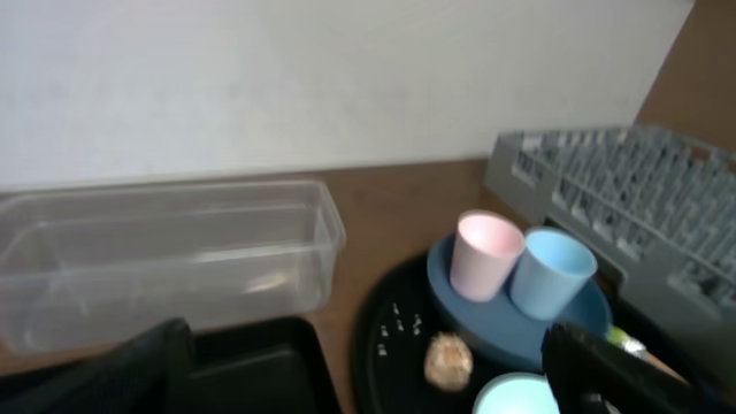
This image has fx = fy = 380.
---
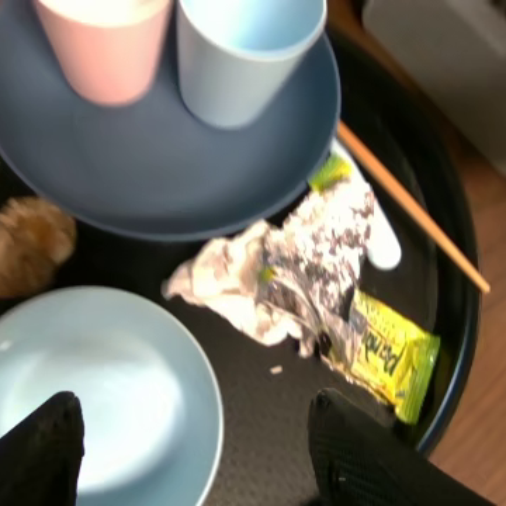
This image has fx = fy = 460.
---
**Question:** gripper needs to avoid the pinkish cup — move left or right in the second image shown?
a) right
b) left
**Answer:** a

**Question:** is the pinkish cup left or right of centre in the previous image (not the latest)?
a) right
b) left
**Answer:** a

